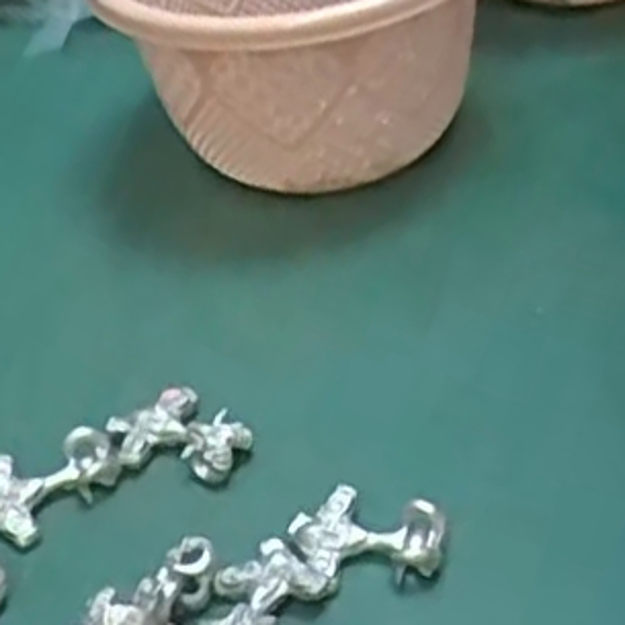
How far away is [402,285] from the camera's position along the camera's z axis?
416 millimetres

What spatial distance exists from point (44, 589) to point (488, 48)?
29.7 cm

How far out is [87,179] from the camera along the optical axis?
493 millimetres

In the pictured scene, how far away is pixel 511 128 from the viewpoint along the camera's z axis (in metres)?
0.48

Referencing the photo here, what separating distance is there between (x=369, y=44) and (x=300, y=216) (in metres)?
0.08

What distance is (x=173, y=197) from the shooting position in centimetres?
46.6

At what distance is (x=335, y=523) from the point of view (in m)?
0.34

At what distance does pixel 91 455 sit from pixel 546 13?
309 millimetres

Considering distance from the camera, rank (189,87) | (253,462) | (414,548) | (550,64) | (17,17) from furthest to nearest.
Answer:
(17,17)
(550,64)
(189,87)
(253,462)
(414,548)

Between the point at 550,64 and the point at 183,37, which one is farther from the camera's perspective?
the point at 550,64

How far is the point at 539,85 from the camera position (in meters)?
0.52

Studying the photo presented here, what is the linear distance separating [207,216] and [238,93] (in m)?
0.06

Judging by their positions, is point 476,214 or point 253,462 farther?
point 476,214

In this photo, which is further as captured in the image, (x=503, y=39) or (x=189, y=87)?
(x=503, y=39)

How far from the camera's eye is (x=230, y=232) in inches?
17.74

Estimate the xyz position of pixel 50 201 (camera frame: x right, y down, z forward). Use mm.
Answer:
(-100, -43, 490)

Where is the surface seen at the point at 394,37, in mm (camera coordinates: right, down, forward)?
(27, -89, 404)

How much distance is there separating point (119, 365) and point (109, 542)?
0.214 ft

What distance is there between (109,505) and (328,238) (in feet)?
0.41

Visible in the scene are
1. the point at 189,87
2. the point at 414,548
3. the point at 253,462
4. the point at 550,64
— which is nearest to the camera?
the point at 414,548

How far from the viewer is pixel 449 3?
40.8 centimetres

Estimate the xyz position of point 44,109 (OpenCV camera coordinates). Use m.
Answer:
(-0.115, -0.087, 0.549)

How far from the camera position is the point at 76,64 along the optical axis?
0.56 metres
